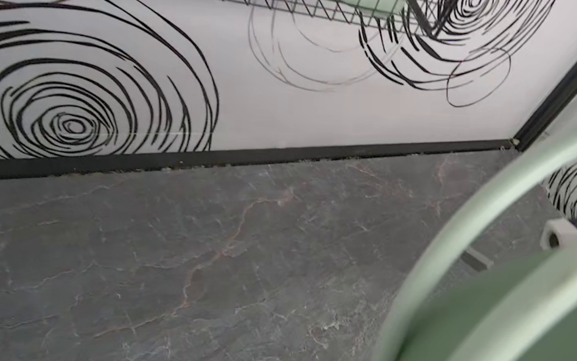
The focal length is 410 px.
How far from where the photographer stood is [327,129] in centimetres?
63.1

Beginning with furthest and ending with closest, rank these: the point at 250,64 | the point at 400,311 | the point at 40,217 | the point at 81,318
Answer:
the point at 250,64, the point at 40,217, the point at 81,318, the point at 400,311

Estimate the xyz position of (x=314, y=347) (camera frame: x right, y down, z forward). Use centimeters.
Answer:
(3.2, 17.0, 44.1)

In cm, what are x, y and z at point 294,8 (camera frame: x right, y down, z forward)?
(1.1, -17.4, 46.1)

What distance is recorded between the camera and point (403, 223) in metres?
0.57

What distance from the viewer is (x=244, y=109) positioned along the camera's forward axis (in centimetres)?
57.1

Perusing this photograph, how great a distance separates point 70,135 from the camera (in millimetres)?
538

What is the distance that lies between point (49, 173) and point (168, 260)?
0.16 meters

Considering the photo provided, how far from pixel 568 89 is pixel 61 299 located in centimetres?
80.4

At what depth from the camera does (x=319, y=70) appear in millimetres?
547

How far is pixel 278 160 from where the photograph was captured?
0.61 metres

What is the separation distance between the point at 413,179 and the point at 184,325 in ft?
1.24

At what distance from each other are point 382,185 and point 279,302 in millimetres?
236

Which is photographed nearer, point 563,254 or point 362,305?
point 563,254

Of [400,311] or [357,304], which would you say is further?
[357,304]

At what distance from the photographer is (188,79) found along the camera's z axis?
52.1cm

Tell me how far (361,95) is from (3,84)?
15.53 inches

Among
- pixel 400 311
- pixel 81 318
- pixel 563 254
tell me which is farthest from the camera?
pixel 81 318

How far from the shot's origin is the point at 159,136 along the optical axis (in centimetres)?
57.0

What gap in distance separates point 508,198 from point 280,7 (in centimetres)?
43.3

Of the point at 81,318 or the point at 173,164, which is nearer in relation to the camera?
the point at 81,318

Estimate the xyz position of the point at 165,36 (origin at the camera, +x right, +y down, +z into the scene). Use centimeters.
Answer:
(-12.1, -14.0, 47.7)

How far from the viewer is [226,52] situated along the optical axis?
0.50 m
